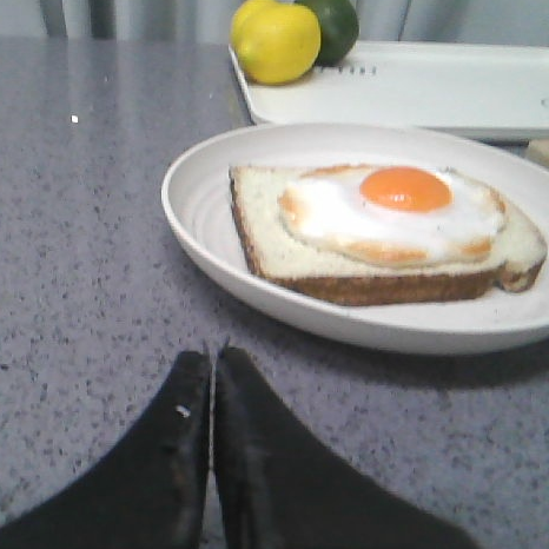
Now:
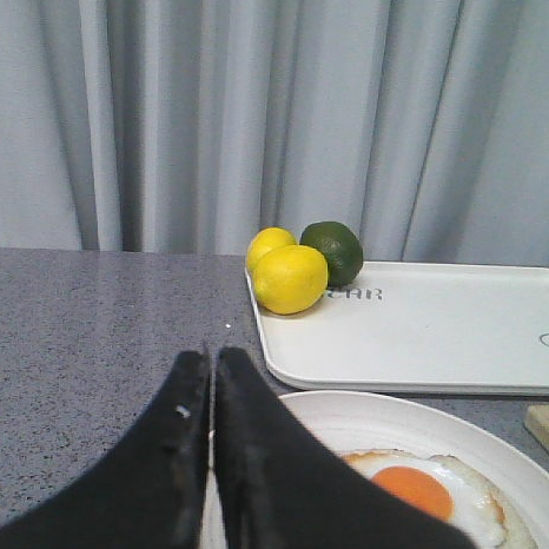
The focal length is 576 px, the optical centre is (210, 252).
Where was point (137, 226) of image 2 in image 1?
[109, 13]
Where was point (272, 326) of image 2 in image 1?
[258, 93]
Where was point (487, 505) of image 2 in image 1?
[487, 200]
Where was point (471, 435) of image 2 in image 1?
[471, 152]
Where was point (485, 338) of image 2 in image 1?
[485, 101]
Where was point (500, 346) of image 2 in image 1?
[499, 107]
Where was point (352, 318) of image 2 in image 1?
[345, 87]
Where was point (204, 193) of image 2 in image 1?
out of view
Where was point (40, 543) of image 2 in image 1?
on the gripper
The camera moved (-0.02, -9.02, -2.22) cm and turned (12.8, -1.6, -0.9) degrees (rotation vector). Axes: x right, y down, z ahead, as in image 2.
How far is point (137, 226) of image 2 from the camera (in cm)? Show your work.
Match in image 1: (109, 13)
Lens distortion: small
Corrected for the turn = (109, 13) rotated by (-12.8, 1.6, 0.9) degrees = (134, 153)
Parallax in y = 153 − 226 = -73 px
Pixels from centre = 153 − 252 = -99 px
Depth = (focal length × move down − pixels from centre × move ahead) / parallax = (576 × (-9.02) − (-99) × (-2.22)) / (-73) = (-5195.52 − 219.78) / (-73) = -5415.3 / (-73) = 74.2 cm
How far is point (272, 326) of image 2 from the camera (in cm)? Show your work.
Match in image 1: (258, 93)
Lens distortion: small
Corrected for the turn = (258, 93) rotated by (-12.8, 1.6, 0.9) degrees = (274, 226)
Parallax in y = 226 − 326 = -100 px
Pixels from centre = 226 − 252 = -26 px
Depth = (focal length × move down − pixels from centre × move ahead) / parallax = (576 × (-9.02) − (-26) × (-2.22)) / (-100) = (-5195.52 − 57.72) / (-100) = -5253.24 / (-100) = 52.5 cm
